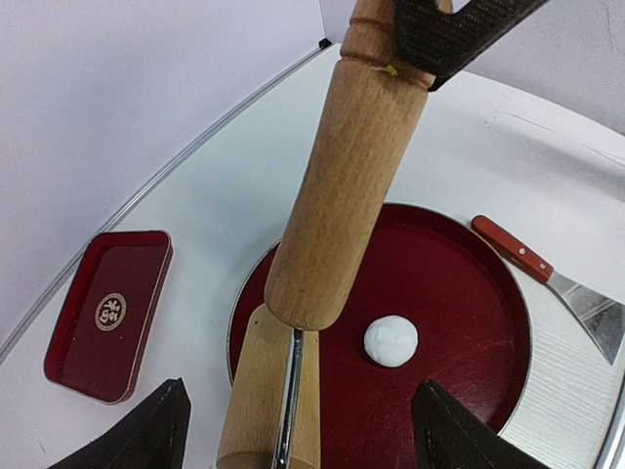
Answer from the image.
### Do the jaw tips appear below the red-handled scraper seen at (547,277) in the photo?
yes

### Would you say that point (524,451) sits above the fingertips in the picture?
no

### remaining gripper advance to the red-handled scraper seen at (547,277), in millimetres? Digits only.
185

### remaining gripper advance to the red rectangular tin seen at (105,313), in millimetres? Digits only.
238

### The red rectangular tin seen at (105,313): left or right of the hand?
left

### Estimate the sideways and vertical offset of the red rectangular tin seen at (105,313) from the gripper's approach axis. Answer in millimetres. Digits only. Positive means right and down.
[-271, +184]

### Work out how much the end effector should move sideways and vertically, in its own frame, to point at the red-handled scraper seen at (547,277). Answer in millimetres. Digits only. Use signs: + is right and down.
[+269, +91]

